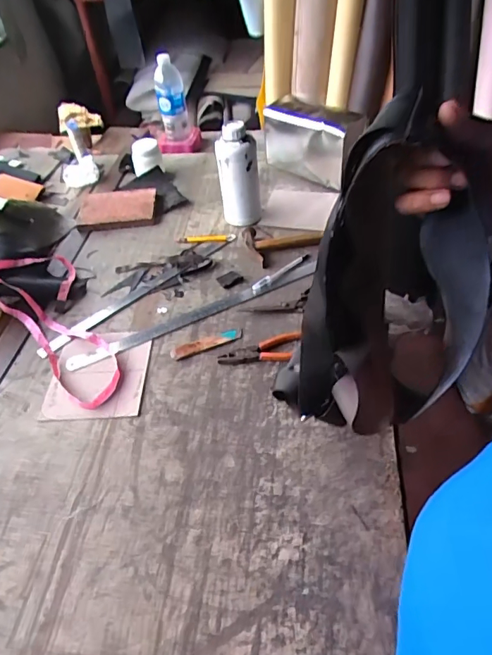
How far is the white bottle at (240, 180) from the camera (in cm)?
104.1
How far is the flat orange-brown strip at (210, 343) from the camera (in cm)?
84.9
